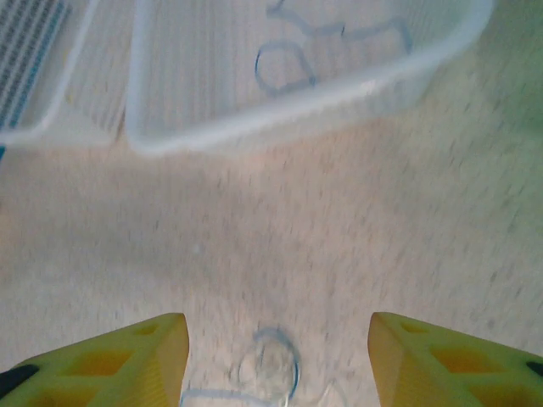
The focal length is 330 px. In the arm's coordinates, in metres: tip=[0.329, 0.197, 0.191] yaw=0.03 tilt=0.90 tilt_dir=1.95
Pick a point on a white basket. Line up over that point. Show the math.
White basket: pixel (198, 97)
Going straight down, the gripper lands at: (372, 331)
Offset right in the image ≈ -0.140 m
Offset up in the image ≈ 0.224 m
Image right, in the arm's axes = (cos(yaw), sin(yaw)) = (cos(0.03), sin(0.03)) = (1.000, 0.030)
Image up, in the arm's axes = (-sin(yaw), cos(yaw)) = (-0.030, 1.000)
Move = offset right × image right + offset up × image up = -0.140 × (1.000, 0.030) + 0.224 × (-0.030, 1.000) = (-0.147, 0.220) m
New position = tip + move = (0.329, 0.197) + (-0.147, 0.220) = (0.182, 0.417) m
Distance to move = √((-0.147)² + 0.220²) = 0.265 m
Lined up before moving (within 0.02 m)? 0.265 ≥ 0.02, so no
